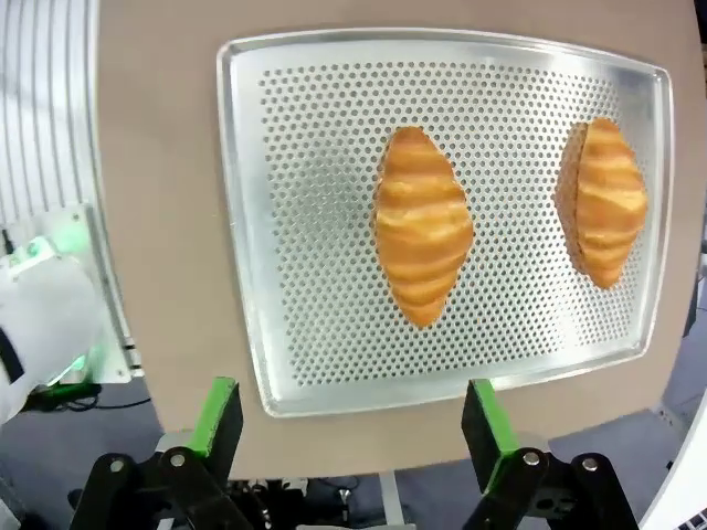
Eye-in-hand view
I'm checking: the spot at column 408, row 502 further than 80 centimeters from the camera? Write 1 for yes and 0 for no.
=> 1
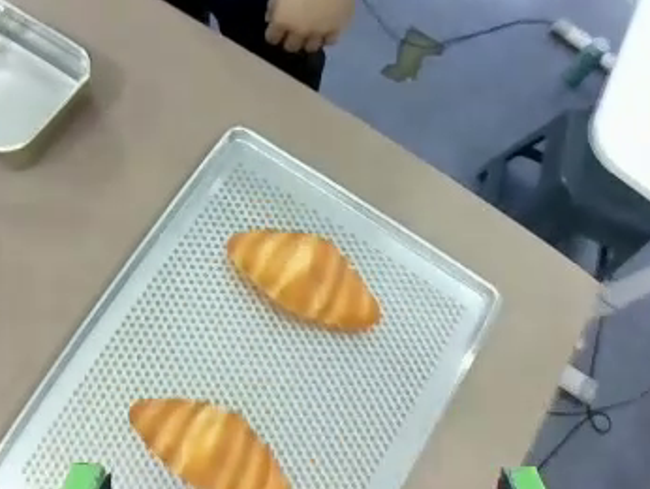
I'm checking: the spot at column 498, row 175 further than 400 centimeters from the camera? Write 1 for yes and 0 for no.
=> 0
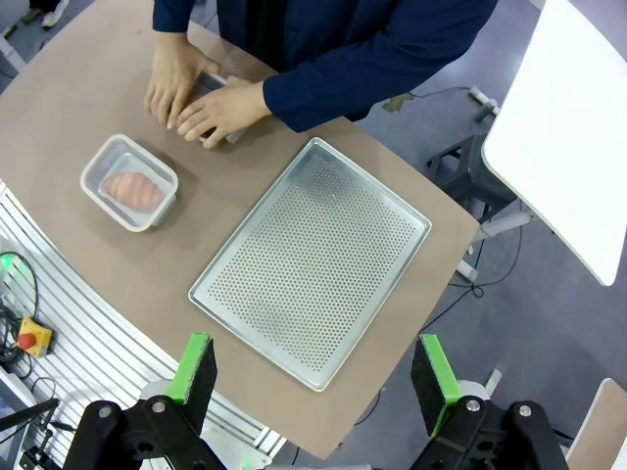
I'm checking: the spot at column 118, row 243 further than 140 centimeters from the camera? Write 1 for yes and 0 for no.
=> 0
